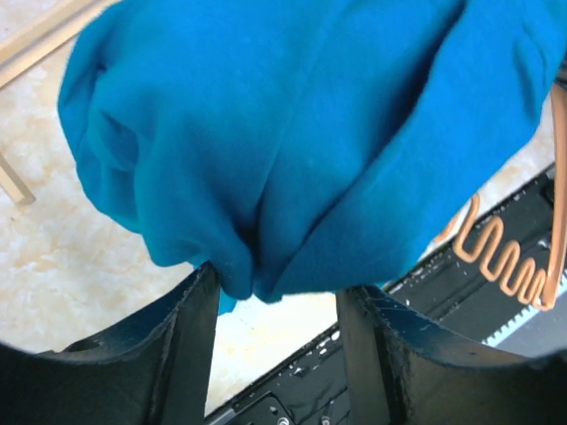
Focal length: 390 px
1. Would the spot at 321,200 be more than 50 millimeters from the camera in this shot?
Yes
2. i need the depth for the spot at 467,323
The spot at 467,323 sits about 467 millimeters away.
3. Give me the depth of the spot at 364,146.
Looks like 110 millimeters.
